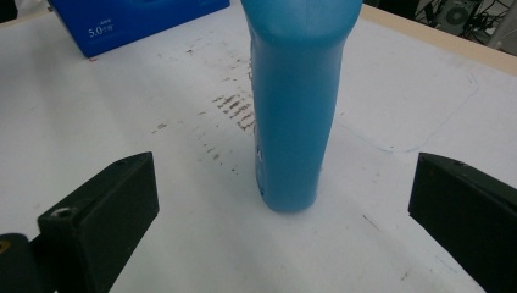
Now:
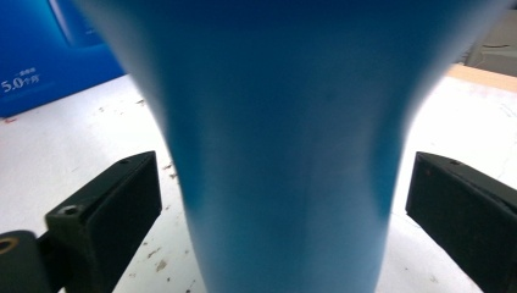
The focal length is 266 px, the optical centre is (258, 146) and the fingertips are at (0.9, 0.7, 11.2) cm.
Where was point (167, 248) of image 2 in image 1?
[219, 148]
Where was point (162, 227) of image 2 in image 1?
[215, 136]
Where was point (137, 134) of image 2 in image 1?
[189, 77]
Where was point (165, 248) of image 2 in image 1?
[217, 148]
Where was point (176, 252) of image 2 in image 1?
[224, 150]
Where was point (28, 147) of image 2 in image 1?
[108, 81]
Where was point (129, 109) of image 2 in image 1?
[181, 57]
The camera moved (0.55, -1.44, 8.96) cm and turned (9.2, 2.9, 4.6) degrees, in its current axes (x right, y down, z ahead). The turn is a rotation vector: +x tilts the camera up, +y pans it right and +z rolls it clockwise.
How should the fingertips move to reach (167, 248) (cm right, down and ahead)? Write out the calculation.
Same point in image 1: (219, 148)
Lens distortion: small
With the camera's turn undone = (219, 148) rotated by (-9.2, -2.9, -4.6) degrees = (206, 195)
Disparity in y = 195 - 248 = -53 px
Pixels from centre = 195 - 146 = 49 px
Depth = (focal length * move down - pixels from centre * move ahead) / disparity = (266 * (-1.44) - 49 * 8.96) / (-53) = (-383.04 - 439.04) / (-53) = -822.08 / (-53) = 15.5 cm
Right of the camera = (x - centre x) * depth / focal length = (167 - 258) * 15.5 / 266 = -5.3 cm
Down from the camera = (y - centre y) * depth / focal length = (248 - 146) * 15.5 / 266 = 5.9 cm
Offset = (right, down, depth) - fingertips = (-5.3, 5.9, 15.5) - (0.9, 0.7, 11.2) = (-6.2, 5.2, 4.3) cm
Between the fingers? no
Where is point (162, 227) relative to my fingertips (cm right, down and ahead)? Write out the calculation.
Same point in image 1: (215, 136)
Lens distortion: small
With the camera's turn undone = (215, 136) rotated by (-9.2, -2.9, -4.6) degrees = (202, 183)
Disparity in y = 183 - 227 = -44 px
Pixels from centre = 183 - 146 = 37 px
Depth = (focal length * move down - pixels from centre * move ahead) / disparity = (266 * (-1.44) - 37 * 8.96) / (-44) = (-383.04 - 331.52) / (-44) = -714.56 / (-44) = 16.2 cm
Right of the camera = (x - centre x) * depth / focal length = (162 - 258) * 16.2 / 266 = -5.8 cm
Down from the camera = (y - centre y) * depth / focal length = (227 - 146) * 16.2 / 266 = 4.9 cm
Offset = (right, down, depth) - fingertips = (-5.8, 4.9, 16.2) - (0.9, 0.7, 11.2) = (-6.7, 4.2, 5.0) cm
Between the fingers? no
